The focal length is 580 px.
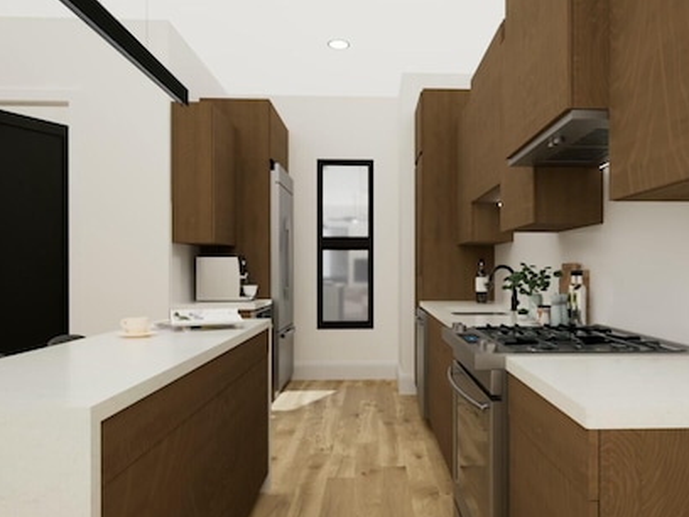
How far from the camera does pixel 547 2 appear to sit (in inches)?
75.3

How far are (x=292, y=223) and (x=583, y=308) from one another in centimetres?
403

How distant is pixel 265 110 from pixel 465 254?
229 centimetres

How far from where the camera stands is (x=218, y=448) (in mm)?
2134

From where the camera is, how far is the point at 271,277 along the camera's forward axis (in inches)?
211

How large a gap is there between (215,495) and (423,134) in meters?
3.40

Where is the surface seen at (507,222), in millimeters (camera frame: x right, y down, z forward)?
(865, -192, 3009)

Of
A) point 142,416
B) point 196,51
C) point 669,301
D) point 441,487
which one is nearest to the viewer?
point 142,416

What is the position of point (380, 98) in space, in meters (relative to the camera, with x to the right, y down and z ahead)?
(0.41, -1.77, 6.47)

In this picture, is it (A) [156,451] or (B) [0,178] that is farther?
(B) [0,178]

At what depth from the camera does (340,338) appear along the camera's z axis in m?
6.40

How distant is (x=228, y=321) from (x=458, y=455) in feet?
3.79

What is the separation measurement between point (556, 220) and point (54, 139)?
4.34 meters

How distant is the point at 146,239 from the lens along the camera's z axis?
15.1ft

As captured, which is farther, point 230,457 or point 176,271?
point 176,271

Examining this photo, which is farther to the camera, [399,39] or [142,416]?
[399,39]

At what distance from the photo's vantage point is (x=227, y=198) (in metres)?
5.02

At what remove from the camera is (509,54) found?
251 cm

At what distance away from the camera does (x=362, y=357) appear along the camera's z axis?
6387 millimetres

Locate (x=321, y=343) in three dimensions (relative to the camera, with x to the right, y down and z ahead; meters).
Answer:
(-0.24, 0.94, 6.41)

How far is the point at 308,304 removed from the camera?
642cm

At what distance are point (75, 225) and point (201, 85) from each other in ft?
5.58

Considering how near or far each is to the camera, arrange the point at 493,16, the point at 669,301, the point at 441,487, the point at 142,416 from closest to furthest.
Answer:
the point at 142,416, the point at 669,301, the point at 441,487, the point at 493,16
